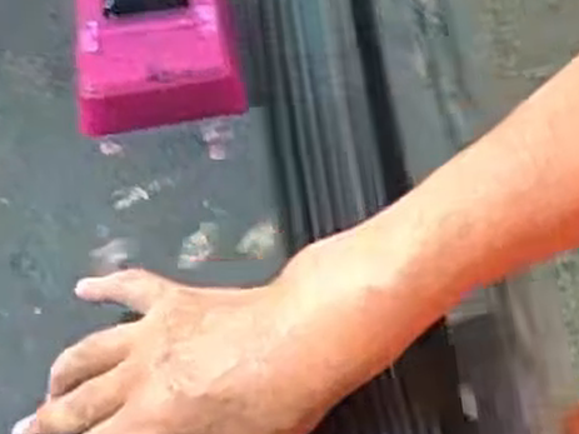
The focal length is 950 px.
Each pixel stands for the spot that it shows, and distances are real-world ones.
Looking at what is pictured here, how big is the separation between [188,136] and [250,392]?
218 millimetres

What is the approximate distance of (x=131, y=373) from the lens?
1.448 ft

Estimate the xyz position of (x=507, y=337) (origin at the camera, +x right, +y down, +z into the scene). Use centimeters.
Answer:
(11.8, 6.5, 51.4)

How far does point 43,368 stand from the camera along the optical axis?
51.4cm

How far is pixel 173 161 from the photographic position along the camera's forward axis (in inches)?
22.75

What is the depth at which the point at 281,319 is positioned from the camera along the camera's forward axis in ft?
1.38

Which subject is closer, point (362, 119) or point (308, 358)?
point (308, 358)

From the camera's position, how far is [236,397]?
0.41m

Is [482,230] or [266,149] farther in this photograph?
[266,149]

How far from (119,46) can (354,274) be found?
0.26 metres

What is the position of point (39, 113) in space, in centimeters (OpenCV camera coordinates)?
(-15.7, -6.6, 61.0)

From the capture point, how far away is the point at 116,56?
1.927ft

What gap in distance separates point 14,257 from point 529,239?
0.29m

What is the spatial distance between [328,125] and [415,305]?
0.723 ft

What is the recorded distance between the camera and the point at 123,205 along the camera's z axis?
0.57 metres

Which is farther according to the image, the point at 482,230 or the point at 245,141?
the point at 245,141

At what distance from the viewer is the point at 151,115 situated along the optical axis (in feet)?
1.94

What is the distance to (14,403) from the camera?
0.51 meters

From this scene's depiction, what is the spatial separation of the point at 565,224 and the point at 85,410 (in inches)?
9.26

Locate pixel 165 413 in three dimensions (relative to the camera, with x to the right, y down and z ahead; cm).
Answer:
(-5.3, 8.4, 42.0)

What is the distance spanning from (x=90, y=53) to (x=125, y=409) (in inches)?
9.73
